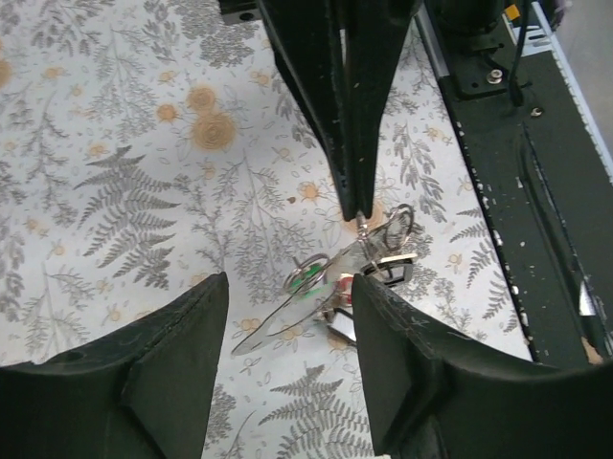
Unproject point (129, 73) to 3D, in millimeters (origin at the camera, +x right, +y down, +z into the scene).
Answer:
(-193, -170, 441)

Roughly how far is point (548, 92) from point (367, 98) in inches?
14.86

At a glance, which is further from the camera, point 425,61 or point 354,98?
point 425,61

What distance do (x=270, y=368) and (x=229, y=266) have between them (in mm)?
98

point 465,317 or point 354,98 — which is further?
point 465,317

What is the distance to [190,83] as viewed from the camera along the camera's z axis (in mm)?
435

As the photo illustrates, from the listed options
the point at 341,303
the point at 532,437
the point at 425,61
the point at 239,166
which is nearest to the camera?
the point at 532,437

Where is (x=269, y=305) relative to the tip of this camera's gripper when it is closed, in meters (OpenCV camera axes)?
(-0.026, 0.047, 0.215)

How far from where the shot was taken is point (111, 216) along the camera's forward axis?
1.286ft

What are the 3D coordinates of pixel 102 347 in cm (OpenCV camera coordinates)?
(-4.1, 2.4, 8.0)

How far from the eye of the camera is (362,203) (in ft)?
0.505

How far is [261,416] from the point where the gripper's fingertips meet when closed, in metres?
0.233

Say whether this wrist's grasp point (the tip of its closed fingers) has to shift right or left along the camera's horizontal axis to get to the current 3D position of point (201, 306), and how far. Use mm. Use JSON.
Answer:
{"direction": "left", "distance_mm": 20}

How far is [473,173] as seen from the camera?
0.398 metres

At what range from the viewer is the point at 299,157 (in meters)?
0.407

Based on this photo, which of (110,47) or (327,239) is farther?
(110,47)

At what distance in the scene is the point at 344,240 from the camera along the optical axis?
0.381 m

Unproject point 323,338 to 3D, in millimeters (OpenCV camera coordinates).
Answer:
(14, 95, 355)

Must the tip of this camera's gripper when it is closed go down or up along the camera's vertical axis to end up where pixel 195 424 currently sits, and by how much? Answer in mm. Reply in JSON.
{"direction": "down", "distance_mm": 29}

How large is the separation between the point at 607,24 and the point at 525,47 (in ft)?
0.303

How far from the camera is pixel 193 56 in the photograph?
17.54 inches

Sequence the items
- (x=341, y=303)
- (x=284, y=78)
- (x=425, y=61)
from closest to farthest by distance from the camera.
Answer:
(x=284, y=78) → (x=341, y=303) → (x=425, y=61)

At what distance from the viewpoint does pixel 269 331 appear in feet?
1.165

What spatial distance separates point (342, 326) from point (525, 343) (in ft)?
0.509

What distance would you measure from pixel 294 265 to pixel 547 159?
0.260m

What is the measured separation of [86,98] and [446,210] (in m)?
0.390

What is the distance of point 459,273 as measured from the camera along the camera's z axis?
1.213 ft
